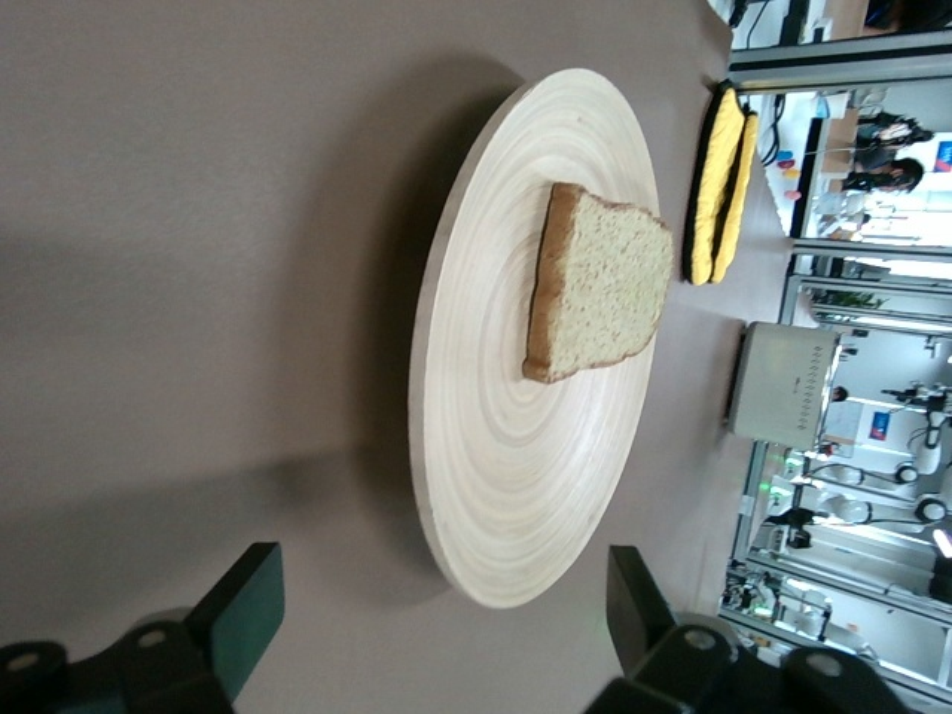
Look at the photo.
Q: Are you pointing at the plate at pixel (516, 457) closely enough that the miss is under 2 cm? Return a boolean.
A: false
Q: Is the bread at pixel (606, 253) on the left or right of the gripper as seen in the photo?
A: right
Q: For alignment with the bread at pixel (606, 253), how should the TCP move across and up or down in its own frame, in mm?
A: right: 90 mm, up: 114 mm
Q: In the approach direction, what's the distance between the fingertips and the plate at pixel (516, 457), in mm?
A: 198 mm
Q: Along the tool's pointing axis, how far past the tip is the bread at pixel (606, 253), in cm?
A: 21.6 cm
